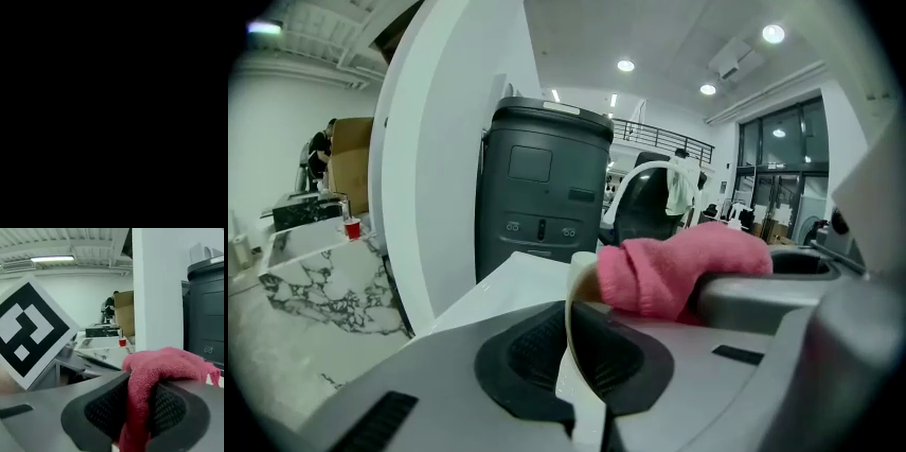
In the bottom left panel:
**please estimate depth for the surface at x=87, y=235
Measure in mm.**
approx. 2038 mm

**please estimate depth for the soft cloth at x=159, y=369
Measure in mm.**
approx. 87 mm

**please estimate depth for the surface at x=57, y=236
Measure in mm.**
approx. 2047 mm

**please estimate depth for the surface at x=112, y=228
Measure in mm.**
approx. 1788 mm

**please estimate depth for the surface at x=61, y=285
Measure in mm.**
approx. 3711 mm

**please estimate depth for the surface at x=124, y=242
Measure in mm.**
approx. 2105 mm

